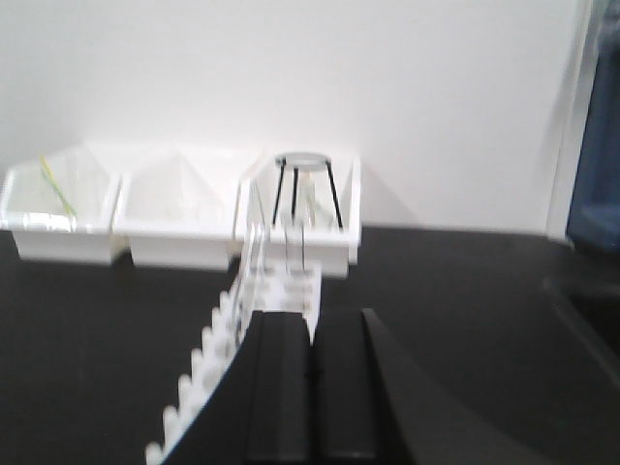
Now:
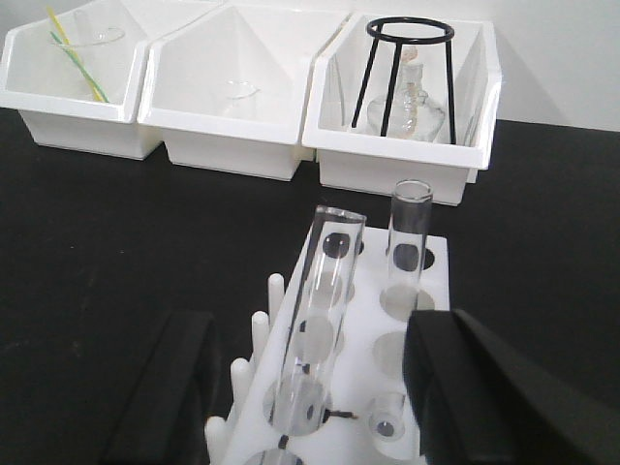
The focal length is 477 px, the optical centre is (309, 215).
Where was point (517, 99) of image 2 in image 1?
[386, 210]
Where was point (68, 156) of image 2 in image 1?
[49, 262]
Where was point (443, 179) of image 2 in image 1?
[332, 257]
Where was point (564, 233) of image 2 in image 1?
[414, 287]
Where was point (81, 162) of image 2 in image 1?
[61, 265]
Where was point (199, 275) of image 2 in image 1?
[163, 326]
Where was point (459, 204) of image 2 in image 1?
[346, 279]
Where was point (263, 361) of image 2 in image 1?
[221, 315]
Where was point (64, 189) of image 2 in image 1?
[50, 282]
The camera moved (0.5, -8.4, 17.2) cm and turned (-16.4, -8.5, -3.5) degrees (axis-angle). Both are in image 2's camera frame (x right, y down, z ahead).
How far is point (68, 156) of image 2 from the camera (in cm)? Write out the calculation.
Same point in image 1: (49, 262)
Lens distortion: small
Corrected for the turn = (49, 262) rotated by (16.4, 8.5, 3.5) degrees = (133, 112)
Shift in x = 133 − 68 = 65 px
Pixels from centre = 133 − 309 = -176 px
Depth = (focal length × move right − pixels from centre × move ahead) / shift = (477 × 0.5 − (-176) × 17.2) / 65 = (238.5 − (-3027.2)) / 65 = 3265.7 / 65 = 50.2 cm
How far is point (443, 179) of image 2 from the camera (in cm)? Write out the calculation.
Same point in image 1: (332, 257)
Lens distortion: small
Corrected for the turn = (332, 257) rotated by (16.4, 8.5, 3.5) degrees = (407, 122)
Shift in y = 122 − 179 = -57 px
Pixels from centre = 122 − 215 = -93 px
Depth = (focal length × move down − pixels from centre × move ahead) / shift = (477 × (-8.4) − (-93) × 17.2) / (-57) = (-4006.8 − (-1599.6)) / (-57) = -2407.2 / (-57) = 42.2 cm
